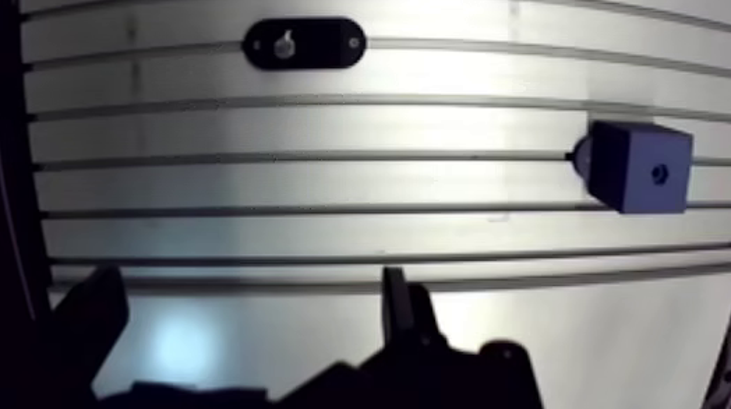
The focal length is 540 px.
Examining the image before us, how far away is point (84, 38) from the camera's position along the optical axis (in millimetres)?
430

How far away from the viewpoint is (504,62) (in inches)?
18.33

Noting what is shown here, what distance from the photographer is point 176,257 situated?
0.493m

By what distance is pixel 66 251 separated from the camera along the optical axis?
485mm

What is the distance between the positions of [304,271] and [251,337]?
0.281 feet

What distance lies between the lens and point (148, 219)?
482mm

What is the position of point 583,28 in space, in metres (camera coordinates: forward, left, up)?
(0.460, -0.208, 0.168)

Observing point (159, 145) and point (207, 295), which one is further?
point (207, 295)

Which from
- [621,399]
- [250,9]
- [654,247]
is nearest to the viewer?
[250,9]

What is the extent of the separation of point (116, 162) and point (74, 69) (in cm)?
10.0

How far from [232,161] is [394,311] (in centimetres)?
36.8

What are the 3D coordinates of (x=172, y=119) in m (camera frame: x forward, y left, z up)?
(0.459, 0.174, 0.078)

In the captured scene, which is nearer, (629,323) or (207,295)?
(207,295)

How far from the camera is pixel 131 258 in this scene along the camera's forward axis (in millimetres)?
489

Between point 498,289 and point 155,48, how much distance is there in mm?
398

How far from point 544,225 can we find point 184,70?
1.220 ft

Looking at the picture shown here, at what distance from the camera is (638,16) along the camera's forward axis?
459mm

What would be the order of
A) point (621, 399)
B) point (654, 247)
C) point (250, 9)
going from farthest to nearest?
point (621, 399) → point (654, 247) → point (250, 9)

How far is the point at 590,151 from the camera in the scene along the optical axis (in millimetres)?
485

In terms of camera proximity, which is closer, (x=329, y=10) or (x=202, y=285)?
(x=329, y=10)

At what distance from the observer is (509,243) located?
513 mm

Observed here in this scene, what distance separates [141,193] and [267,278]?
0.146 m

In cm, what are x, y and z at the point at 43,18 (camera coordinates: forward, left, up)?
(42.2, 30.5, 18.1)
